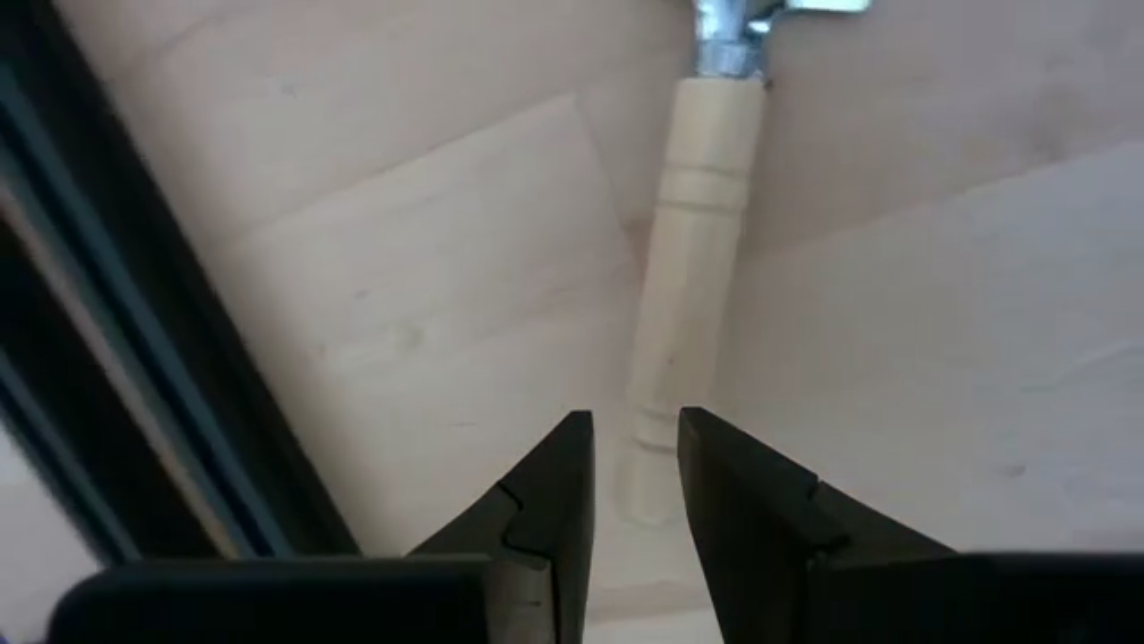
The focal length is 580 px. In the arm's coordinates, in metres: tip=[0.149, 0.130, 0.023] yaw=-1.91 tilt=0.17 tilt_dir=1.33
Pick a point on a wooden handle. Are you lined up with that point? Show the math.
Wooden handle: pixel (696, 269)
Spot straight below the gripper: (636, 390)
Gap right in the image ≈ 0.011 m
Gap up in the image ≈ 0.026 m
Image right, in the arm's axes = (cos(yaw), sin(yaw)) = (cos(-1.91), sin(-1.91)) = (-0.333, -0.943)
Image up, in the arm's axes = (-sin(yaw), cos(yaw)) = (0.943, -0.333)
Move = gap right × image right + gap up × image up = 0.011 × (-0.333, -0.943) + 0.026 × (0.943, -0.333) = (0.021, -0.019) m
New position = tip + move = (0.149, 0.130) + (0.021, -0.019) = (0.170, 0.111) m
Distance to move = √(0.021² + (-0.019)²) = 0.028 m
Lined up (within 0.02 m)? 0.028 ≥ 0.02, so no
